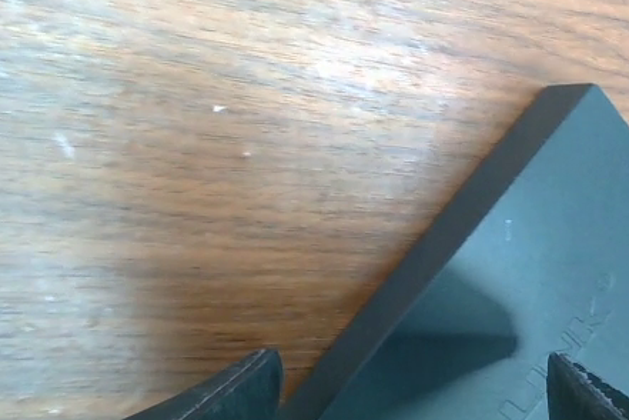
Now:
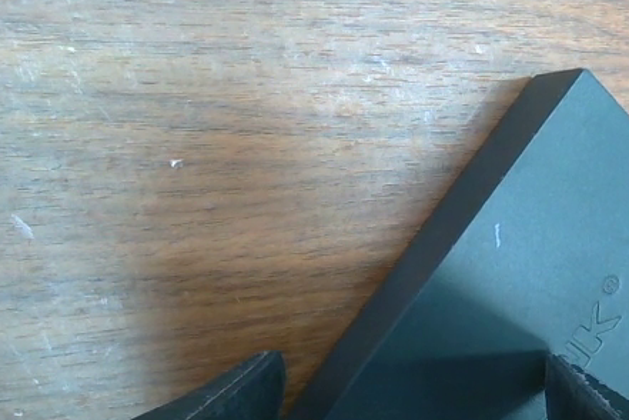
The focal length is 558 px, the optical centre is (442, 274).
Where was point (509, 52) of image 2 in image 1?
[535, 58]
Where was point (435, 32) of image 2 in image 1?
[473, 29]
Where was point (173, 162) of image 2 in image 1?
[216, 108]
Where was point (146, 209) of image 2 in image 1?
[183, 148]
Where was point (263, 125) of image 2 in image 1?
[305, 87]
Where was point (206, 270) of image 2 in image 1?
[229, 216]
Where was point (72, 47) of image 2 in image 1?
out of view
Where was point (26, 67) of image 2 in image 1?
out of view
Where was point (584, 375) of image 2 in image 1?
on the gripper
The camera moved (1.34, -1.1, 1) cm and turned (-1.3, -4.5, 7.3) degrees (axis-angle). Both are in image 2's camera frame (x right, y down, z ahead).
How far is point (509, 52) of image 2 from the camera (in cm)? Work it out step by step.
Match in image 1: (535, 58)
Lens distortion: small
Without the rotation = (535, 58) rotated by (1.3, 4.5, -7.3) degrees = (552, 27)
Parallax in x = 552 - 509 = 43 px
Pixels from centre = 552 - 442 = 110 px
Depth = (focal length * move right - pixels from centre * move ahead) / parallax = (558 * 1.34 - 110 * 1) / 43 = (747.72 - 110) / 43 = 637.72 / 43 = 14.8 cm
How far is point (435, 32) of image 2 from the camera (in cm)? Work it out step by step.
Match in image 1: (473, 29)
Lens distortion: small
Without the rotation = (473, 29) rotated by (1.3, 4.5, -7.3) degrees = (485, 8)
Parallax in x = 485 - 435 = 50 px
Pixels from centre = 485 - 442 = 43 px
Depth = (focal length * move right - pixels from centre * move ahead) / parallax = (558 * 1.34 - 43 * 1) / 50 = (747.72 - 43) / 50 = 704.72 / 50 = 14.1 cm
